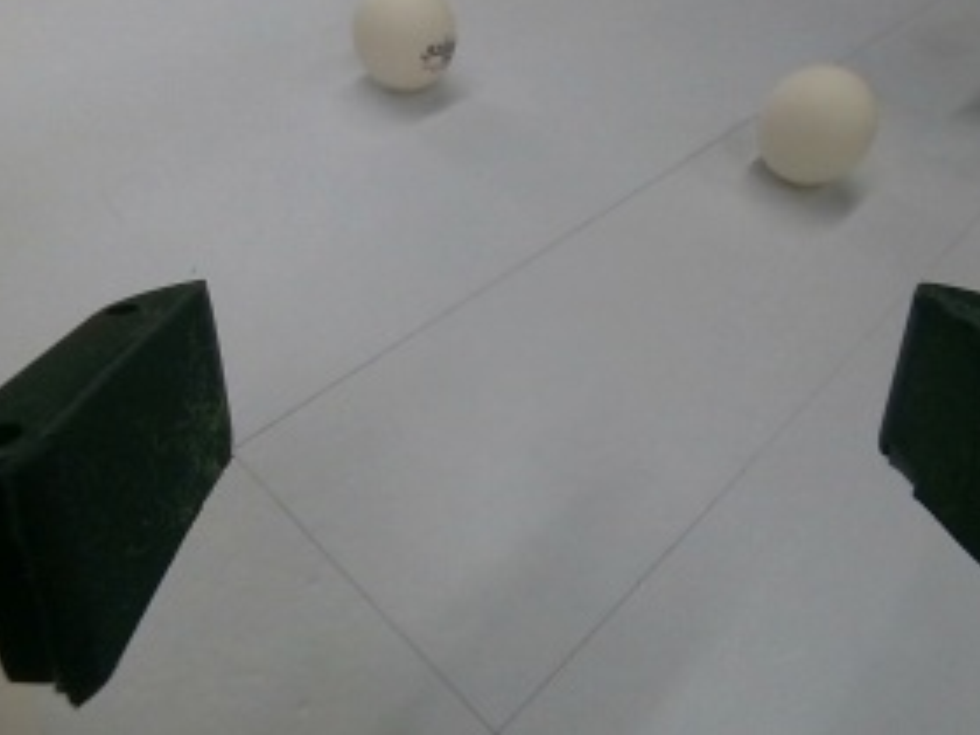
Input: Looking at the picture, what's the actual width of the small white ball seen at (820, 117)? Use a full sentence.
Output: A gripper closing on the small white ball seen at (820, 117) needs an opening of about 39 millimetres.
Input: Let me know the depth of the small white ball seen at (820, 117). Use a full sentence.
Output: The range from the camera to the small white ball seen at (820, 117) is 252 millimetres.
